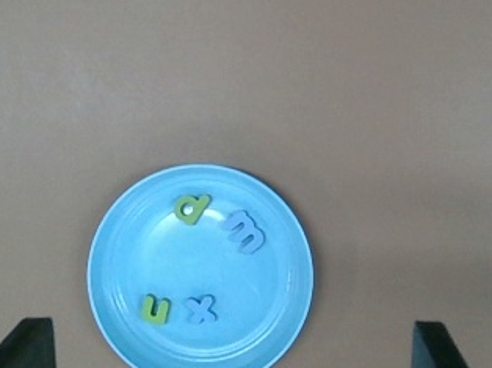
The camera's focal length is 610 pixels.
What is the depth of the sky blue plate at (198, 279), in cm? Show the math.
True size ≈ 19.9 cm
Edge pixels: (88, 277), (312, 277)
Apparent size = 312 − 88 = 224 px
Distance = focal length × true size ÷ apparent size = 610 × 19.9 ÷ 224 = 54.2 cm
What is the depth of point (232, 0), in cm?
56.6
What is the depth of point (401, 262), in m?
0.557
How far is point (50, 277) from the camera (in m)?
0.562
